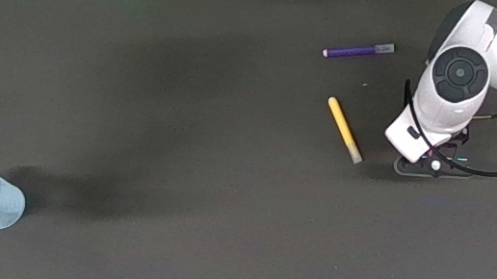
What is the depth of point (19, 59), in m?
1.206
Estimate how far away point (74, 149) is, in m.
1.135
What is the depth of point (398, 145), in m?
0.912
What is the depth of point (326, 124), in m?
1.130
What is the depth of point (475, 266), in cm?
103.2
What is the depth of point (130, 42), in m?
1.208
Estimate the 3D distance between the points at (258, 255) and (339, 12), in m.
0.485
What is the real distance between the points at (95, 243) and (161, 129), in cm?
23.0
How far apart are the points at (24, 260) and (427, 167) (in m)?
0.690
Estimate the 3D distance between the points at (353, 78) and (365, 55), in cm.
5.2
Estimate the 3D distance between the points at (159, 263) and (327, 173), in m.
0.325
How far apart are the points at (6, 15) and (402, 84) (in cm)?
78.7
